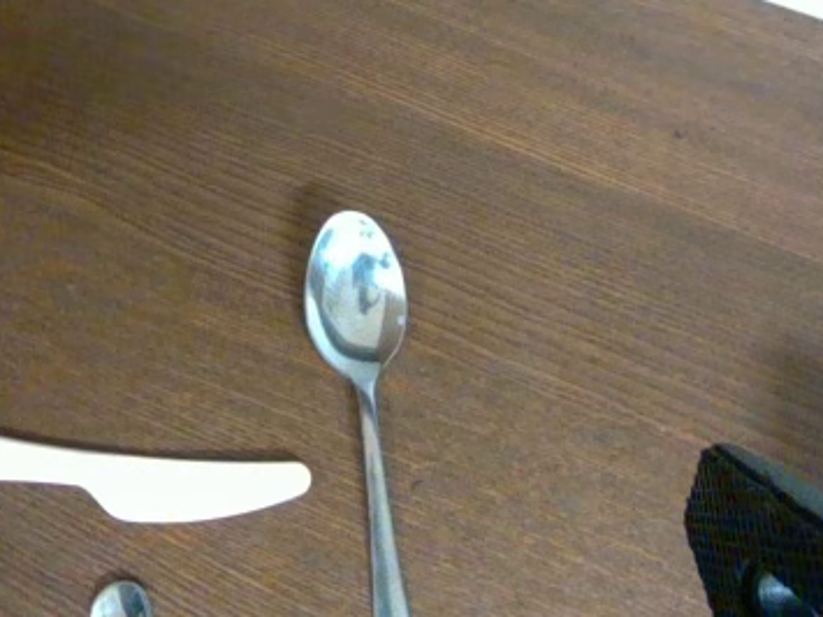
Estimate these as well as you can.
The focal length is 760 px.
In this image, is the white plastic knife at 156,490 less than 10 centimetres from the tips of the fingers?
[A] Yes
[B] No
B
Would the metal spoon at 355,284 remain out ahead of the end effector after it moves 40 centimetres forward?
[A] No
[B] Yes
A
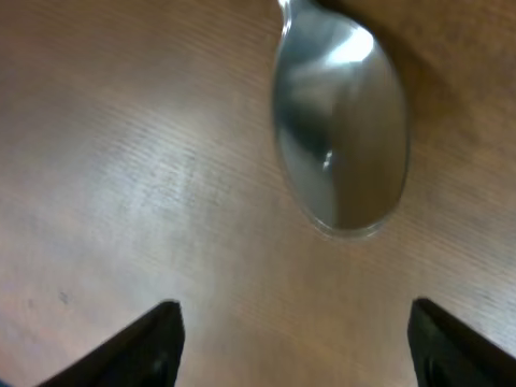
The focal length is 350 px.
In this image, is the metal spoon less than 10 centimetres from the tips of the fingers?
[A] No
[B] Yes
B
